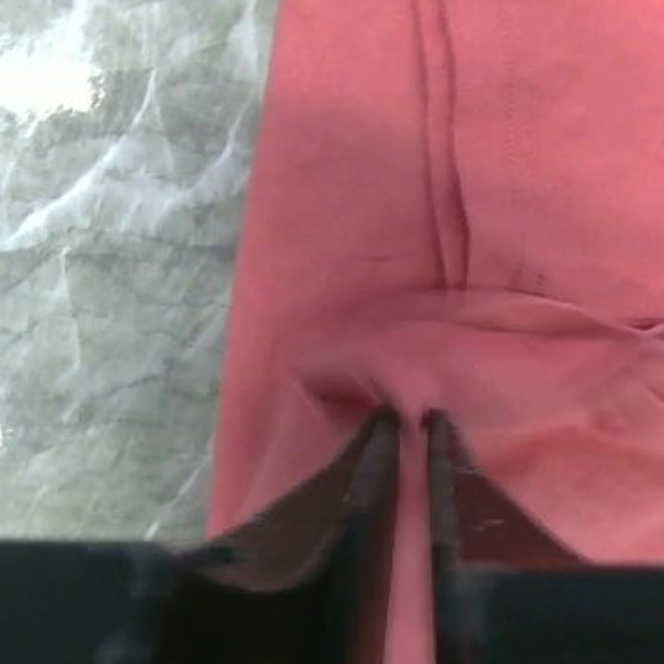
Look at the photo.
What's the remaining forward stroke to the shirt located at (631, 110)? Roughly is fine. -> approximately 4 inches
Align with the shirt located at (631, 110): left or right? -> right
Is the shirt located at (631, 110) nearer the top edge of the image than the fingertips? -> yes
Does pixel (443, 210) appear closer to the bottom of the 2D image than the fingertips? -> no
